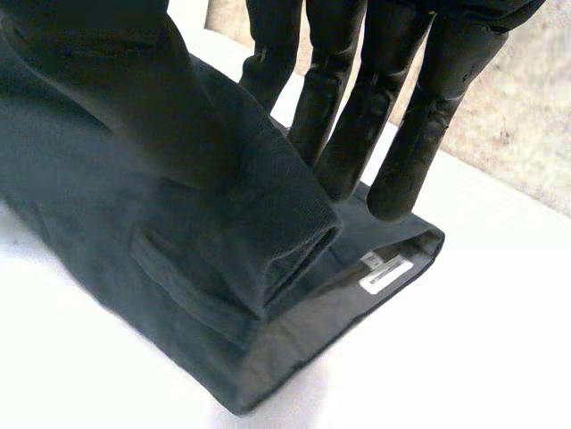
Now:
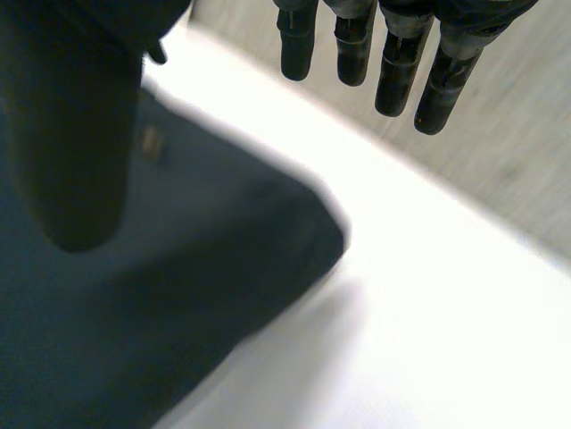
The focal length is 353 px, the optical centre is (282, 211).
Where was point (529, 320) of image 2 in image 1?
[526, 250]
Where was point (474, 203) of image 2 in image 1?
[476, 167]
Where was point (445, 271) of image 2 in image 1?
[457, 219]
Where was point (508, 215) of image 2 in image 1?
[507, 174]
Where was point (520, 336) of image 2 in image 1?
[519, 260]
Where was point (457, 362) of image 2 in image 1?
[471, 276]
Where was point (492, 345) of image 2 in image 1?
[497, 266]
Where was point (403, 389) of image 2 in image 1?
[435, 291]
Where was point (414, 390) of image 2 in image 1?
[443, 292]
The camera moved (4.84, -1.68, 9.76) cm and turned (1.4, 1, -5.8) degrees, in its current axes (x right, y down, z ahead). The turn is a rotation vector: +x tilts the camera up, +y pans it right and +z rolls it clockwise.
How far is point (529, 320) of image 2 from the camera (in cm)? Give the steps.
In image 1: (526, 250)
Lens distortion: small
Without the rotation = (526, 250) rotated by (-1.4, -1, 5.8) degrees = (512, 282)
Shift in y = 282 − 320 = -38 px
Pixels from centre = 282 − 211 = 71 px
Depth = (focal length × move down − pixels from centre × move ahead) / shift = (353 × (-1.68) − 71 × 9.76) / (-38) = (-593.04 − 692.96) / (-38) = -1286 / (-38) = 33.8 cm
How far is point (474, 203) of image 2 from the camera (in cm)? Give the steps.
In image 1: (476, 167)
Lens distortion: small
Without the rotation = (476, 167) rotated by (-1.4, -1, 5.8) degrees = (471, 195)
Shift in y = 195 − 203 = -8 px, too small to triangulate
Estimated depth ≈ 57.2 cm
